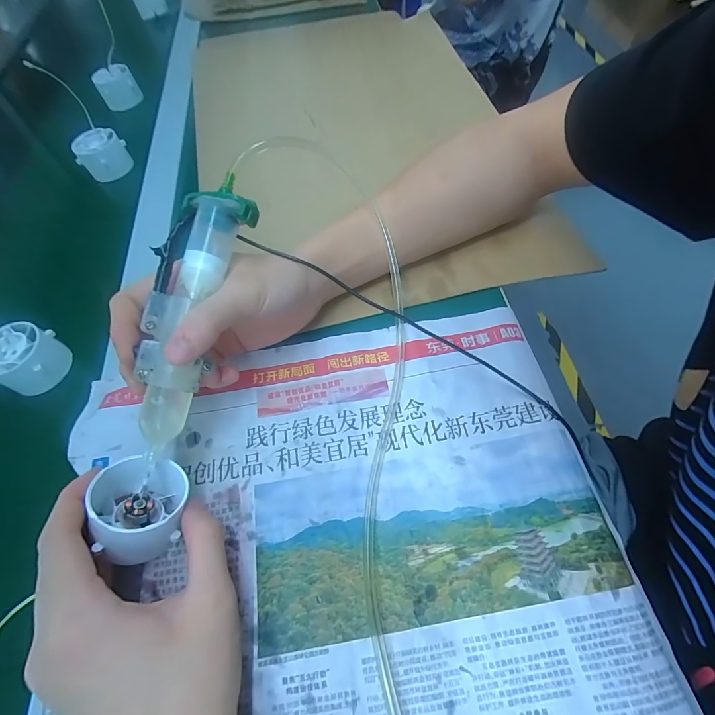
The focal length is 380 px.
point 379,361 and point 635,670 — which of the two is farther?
point 379,361

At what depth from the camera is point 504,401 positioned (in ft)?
0.903

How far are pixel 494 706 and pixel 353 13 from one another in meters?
0.852

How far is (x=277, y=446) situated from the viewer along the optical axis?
0.893 feet

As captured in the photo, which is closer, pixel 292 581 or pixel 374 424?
pixel 292 581

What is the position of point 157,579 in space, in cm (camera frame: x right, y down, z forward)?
(-12.1, 13.5, 23.3)

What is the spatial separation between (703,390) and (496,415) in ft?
0.447

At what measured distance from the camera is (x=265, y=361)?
0.308m

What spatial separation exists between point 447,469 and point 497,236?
0.229 m

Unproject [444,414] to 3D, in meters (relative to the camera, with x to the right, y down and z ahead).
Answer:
(0.062, 0.040, 0.275)

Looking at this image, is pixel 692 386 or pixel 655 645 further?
pixel 692 386

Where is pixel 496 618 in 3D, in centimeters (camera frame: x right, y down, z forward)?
(7.7, 14.5, 21.3)

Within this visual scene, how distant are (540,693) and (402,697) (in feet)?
0.231

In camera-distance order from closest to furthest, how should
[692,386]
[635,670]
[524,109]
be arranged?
1. [635,670]
2. [692,386]
3. [524,109]

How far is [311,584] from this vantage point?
228mm

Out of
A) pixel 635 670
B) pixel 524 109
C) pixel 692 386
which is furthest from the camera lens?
pixel 524 109

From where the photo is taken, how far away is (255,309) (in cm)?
24.2

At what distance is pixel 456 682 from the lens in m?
0.201

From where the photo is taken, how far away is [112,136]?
0.448m

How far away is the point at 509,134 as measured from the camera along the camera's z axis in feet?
1.030

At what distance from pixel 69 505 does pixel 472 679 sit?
0.229 m

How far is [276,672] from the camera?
207mm

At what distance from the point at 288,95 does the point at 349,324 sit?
606 millimetres
